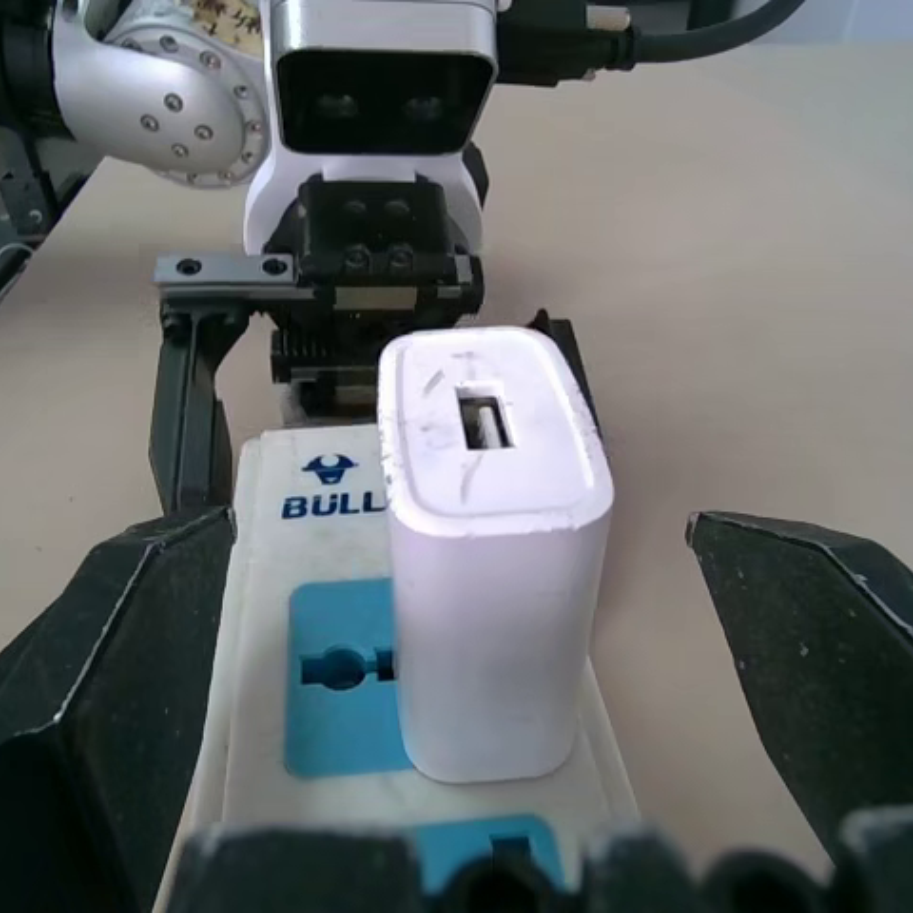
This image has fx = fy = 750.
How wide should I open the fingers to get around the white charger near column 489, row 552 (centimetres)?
2.5
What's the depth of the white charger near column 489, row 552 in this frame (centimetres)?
8.1
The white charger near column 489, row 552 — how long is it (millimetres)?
61
